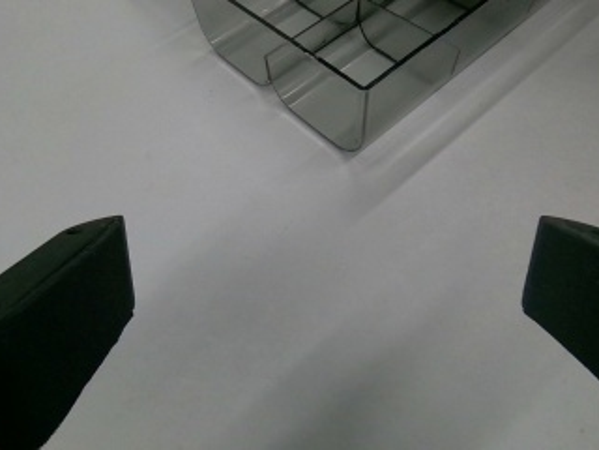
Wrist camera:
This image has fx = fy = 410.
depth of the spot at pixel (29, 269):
6.8 centimeters
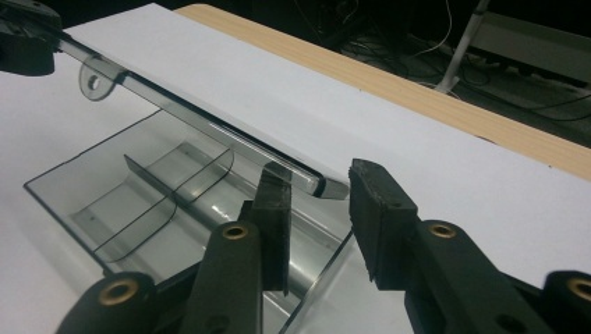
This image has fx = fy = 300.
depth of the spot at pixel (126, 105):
31.9 centimeters
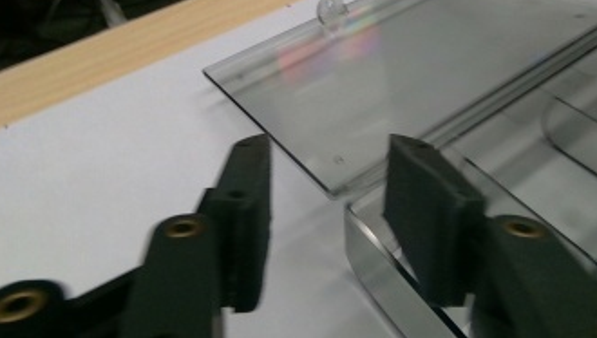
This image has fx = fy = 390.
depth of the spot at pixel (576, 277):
6.3 centimeters
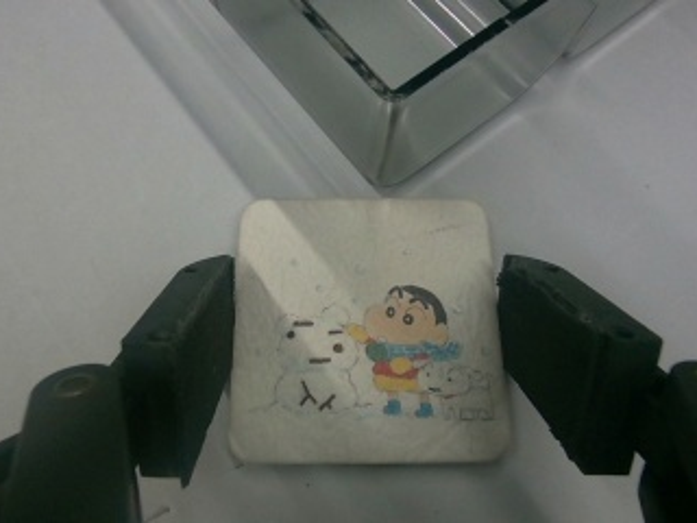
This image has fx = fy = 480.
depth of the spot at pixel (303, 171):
12.0 centimeters
